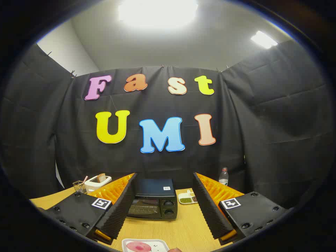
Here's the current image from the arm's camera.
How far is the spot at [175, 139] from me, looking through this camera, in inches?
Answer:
35.3 inches
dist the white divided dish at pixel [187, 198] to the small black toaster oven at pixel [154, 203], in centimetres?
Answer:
29.4 centimetres
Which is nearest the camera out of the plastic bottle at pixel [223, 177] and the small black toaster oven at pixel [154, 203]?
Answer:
the small black toaster oven
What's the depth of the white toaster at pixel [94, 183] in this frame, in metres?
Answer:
0.455 metres
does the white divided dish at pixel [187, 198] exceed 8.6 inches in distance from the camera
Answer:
yes
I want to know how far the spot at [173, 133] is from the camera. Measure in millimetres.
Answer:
908 millimetres
